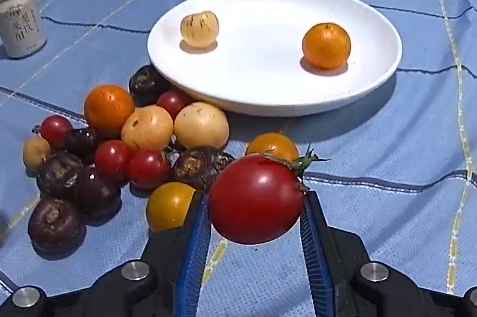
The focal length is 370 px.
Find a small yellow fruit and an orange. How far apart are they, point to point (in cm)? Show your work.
Small yellow fruit: pixel (199, 29), depth: about 36.9 cm
Orange: pixel (325, 45), depth: about 33.6 cm
Difference in the image plane: about 12.5 cm
Depth difference = 36.9 - 33.6 = 3.3 cm
Distance = sqrt(difference in the image plane^2 + depth difference^2) = sqrt(12.5^2 + 3.3^2) = 12.9 cm
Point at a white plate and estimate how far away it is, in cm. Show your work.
Position in the image: (252, 72)
Edge pixels: (148, 49), (401, 49)
Size in pixels = 401 - 148 = 253 px
Physical size: about 24.6 cm
Depth = focal length * physical size / size in pixels = 370 * 24.6 / 253 = 36.0 cm
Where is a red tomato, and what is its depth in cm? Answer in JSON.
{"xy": [149, 167], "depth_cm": 24.5}
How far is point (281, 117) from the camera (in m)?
0.311
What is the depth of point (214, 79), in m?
0.350
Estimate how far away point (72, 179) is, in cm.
24.0
